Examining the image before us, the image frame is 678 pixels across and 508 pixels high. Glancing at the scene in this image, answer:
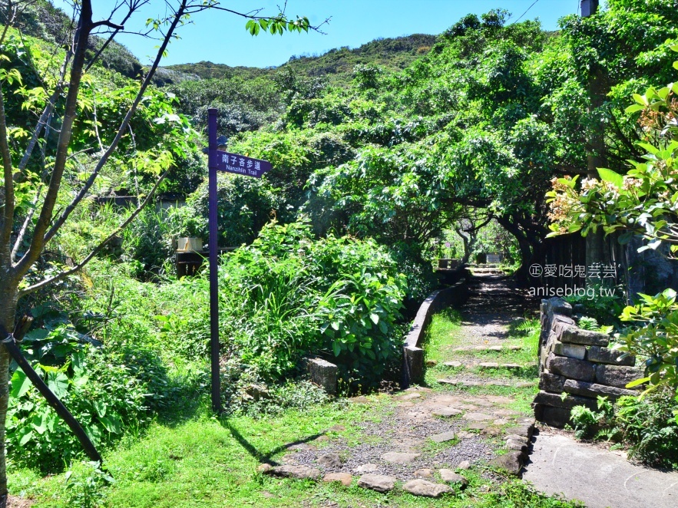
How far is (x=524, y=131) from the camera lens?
10775mm

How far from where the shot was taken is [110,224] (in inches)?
422

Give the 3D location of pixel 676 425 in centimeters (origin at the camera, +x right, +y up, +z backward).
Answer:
(277, -141, -481)

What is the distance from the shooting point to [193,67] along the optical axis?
61920mm

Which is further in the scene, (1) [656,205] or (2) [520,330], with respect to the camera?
(2) [520,330]

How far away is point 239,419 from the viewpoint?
18.2 ft

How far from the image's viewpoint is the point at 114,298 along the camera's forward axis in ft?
25.0

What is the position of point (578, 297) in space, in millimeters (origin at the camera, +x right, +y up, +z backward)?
(3595, -651, -8768)

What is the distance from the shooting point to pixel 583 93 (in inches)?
403

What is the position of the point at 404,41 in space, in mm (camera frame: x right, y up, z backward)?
(7009, 22798, -62615)

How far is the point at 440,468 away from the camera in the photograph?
4.47m

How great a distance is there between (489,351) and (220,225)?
275 inches

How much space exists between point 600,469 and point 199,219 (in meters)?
10.2

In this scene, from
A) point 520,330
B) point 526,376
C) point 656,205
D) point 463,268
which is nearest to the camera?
point 656,205

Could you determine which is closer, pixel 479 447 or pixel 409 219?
pixel 479 447

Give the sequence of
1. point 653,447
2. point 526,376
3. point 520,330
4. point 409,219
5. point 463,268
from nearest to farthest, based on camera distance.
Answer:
point 653,447 → point 526,376 → point 520,330 → point 409,219 → point 463,268

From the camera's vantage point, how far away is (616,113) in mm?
10011

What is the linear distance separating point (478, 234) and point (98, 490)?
31311 mm

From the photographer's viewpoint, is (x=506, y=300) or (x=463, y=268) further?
(x=463, y=268)

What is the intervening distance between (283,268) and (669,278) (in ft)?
22.0

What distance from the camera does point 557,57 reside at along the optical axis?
37.9 feet

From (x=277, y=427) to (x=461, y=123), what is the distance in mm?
11680

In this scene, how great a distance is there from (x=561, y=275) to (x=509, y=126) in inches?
187
